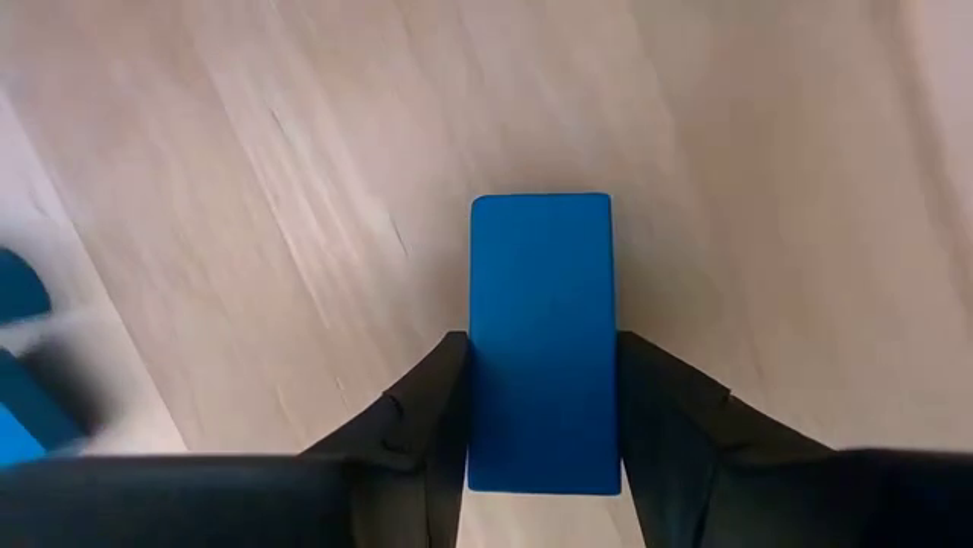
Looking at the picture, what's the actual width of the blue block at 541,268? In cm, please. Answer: around 2.7 cm
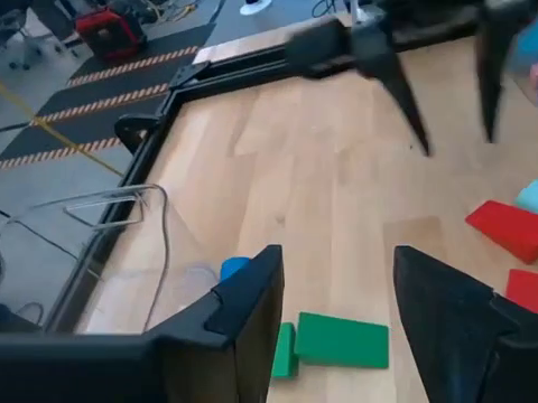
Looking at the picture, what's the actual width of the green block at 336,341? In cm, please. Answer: around 3.2 cm
